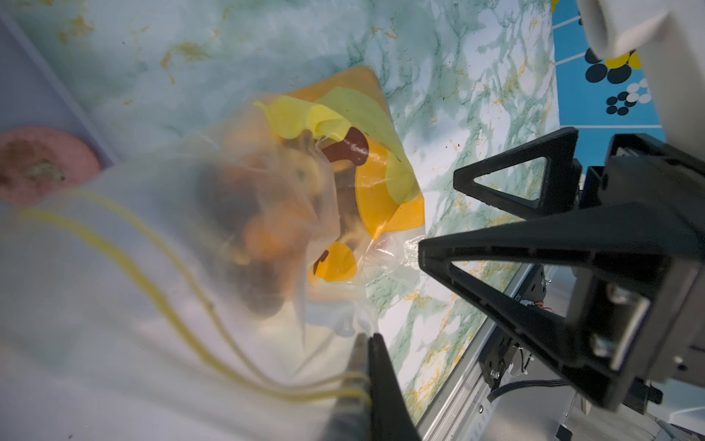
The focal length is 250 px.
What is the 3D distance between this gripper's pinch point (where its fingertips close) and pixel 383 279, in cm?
12.8

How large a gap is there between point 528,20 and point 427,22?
216 millimetres

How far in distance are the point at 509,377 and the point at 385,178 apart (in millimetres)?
410

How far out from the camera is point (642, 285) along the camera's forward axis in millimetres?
70

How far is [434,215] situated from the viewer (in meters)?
0.26

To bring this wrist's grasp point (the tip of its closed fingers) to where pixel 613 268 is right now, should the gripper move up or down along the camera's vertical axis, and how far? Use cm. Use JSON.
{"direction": "up", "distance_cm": 3.3}

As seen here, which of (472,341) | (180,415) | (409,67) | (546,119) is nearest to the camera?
(180,415)

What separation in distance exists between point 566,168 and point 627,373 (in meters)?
0.12

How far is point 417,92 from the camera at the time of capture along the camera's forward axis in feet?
0.75

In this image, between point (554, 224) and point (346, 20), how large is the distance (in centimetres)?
17.9

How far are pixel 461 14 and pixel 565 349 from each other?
286 millimetres

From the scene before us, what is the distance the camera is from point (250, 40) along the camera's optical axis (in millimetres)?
144

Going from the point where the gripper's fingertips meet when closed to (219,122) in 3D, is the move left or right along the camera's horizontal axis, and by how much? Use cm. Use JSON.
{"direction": "left", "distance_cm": 8.1}

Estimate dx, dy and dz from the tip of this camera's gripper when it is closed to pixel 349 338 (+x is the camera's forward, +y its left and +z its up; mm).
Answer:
(104, 11, -48)

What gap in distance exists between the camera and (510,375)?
1.243ft

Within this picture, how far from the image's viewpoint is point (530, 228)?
3.65 inches

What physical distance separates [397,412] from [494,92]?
1.115ft

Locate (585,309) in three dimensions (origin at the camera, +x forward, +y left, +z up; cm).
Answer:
(8.6, -7.8, -3.4)

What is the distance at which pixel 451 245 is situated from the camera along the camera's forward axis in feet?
0.35

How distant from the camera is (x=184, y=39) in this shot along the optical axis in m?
0.13

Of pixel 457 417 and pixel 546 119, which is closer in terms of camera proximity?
pixel 457 417

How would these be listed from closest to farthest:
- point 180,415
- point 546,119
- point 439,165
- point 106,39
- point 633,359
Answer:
point 633,359 < point 106,39 < point 180,415 < point 439,165 < point 546,119

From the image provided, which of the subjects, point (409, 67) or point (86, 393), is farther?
point (409, 67)

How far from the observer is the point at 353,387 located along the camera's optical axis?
0.222 ft

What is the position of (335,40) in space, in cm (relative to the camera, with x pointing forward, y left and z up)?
(17.5, 2.0, 11.1)

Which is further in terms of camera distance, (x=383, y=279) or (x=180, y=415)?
(x=383, y=279)

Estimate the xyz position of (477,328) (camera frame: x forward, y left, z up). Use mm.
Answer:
(335, -154, -154)
